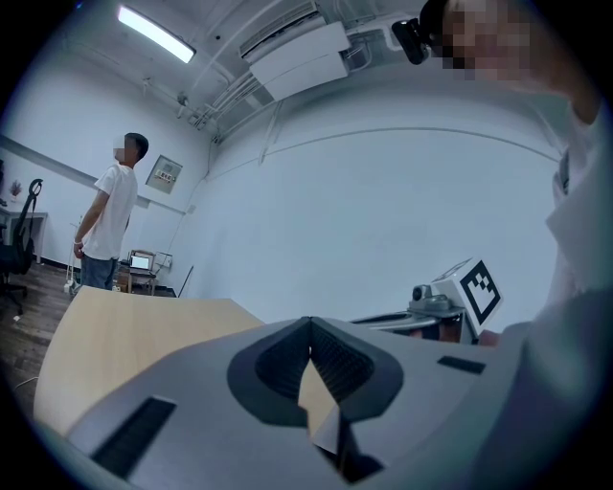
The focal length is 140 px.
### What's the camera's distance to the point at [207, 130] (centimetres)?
Somewhere near 193.1 centimetres.

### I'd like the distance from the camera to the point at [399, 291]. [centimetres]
Approximately 55.1 centimetres.

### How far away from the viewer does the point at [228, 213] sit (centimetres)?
The depth is 137.9 centimetres.

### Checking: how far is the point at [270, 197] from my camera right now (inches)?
The point at [270, 197] sits about 43.3 inches away.

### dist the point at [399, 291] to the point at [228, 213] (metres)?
The distance is about 1.565 metres.

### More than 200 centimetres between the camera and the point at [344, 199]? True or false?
false

